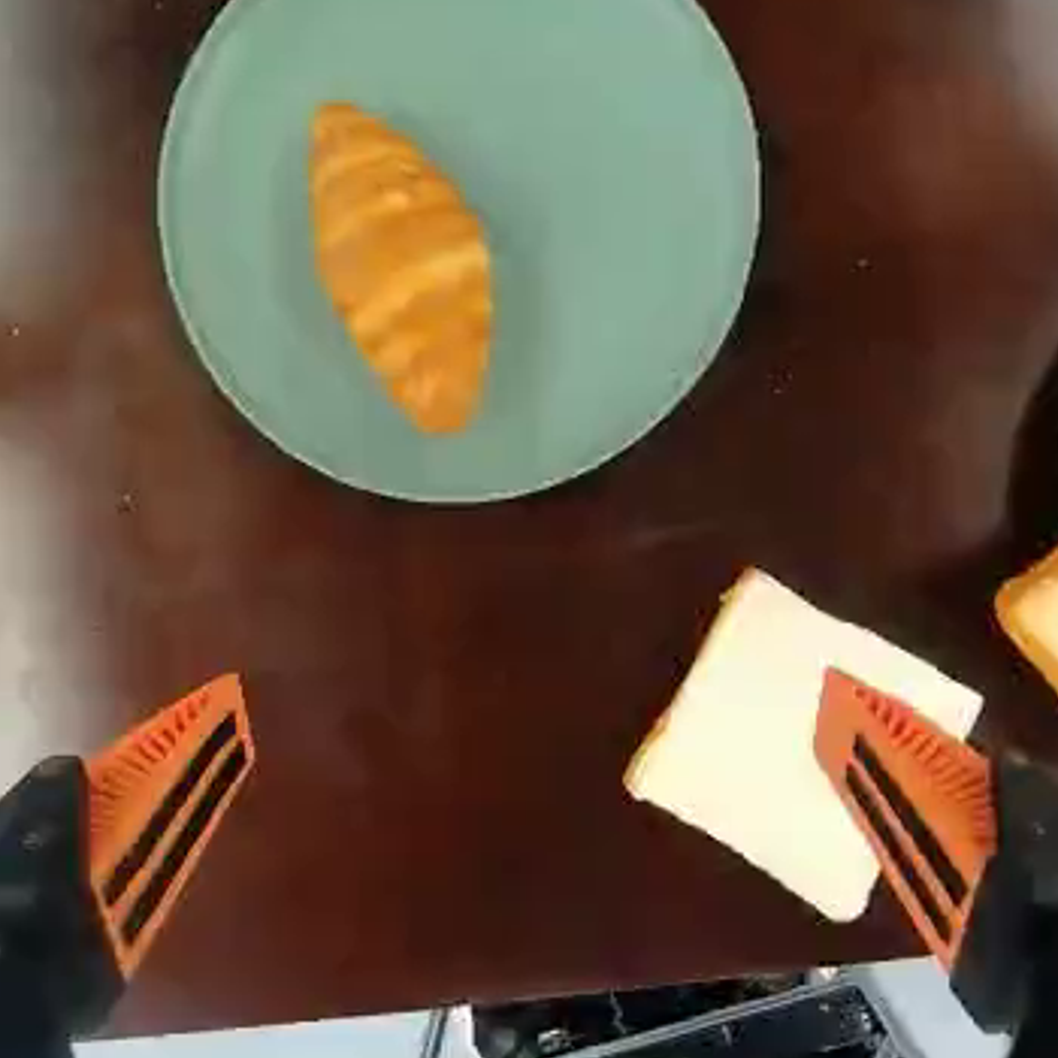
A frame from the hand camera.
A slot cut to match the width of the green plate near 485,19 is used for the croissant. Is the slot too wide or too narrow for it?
Too wide.
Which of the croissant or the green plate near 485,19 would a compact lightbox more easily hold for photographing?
The croissant.
